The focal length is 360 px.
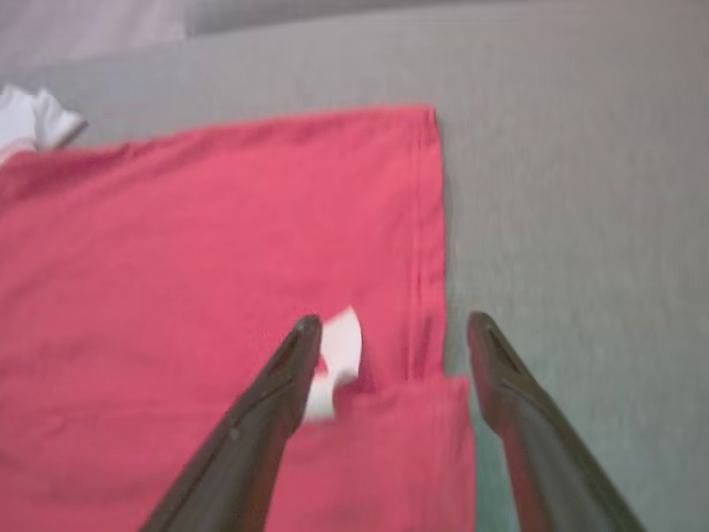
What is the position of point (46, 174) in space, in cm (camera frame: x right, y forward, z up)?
(-20.4, 25.8, 6.1)

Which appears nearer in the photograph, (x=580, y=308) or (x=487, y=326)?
(x=487, y=326)

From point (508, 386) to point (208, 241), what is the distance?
176 millimetres

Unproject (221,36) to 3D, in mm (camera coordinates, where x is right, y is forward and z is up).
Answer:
(-107, 315, 186)

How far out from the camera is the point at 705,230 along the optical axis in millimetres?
161

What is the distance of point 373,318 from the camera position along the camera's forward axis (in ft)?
0.545

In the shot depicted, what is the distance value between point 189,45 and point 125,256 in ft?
0.675

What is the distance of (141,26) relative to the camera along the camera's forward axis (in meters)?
1.144

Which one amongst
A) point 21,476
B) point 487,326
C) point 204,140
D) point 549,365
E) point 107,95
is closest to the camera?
point 487,326

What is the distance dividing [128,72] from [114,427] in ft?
0.908

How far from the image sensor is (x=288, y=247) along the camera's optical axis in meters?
0.193

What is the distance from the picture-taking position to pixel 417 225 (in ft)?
0.597

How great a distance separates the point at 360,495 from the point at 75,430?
5.52 inches

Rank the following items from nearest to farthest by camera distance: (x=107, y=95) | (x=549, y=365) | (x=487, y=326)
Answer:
(x=487, y=326) < (x=549, y=365) < (x=107, y=95)

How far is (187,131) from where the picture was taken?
0.251 meters

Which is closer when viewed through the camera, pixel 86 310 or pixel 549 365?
pixel 549 365

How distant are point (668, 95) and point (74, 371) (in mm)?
366

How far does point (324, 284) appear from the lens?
180 mm

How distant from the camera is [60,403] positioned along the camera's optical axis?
0.599ft

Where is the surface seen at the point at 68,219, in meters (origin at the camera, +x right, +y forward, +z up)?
(-0.173, 0.234, 0.028)

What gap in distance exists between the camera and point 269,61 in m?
0.281

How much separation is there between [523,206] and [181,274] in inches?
7.16
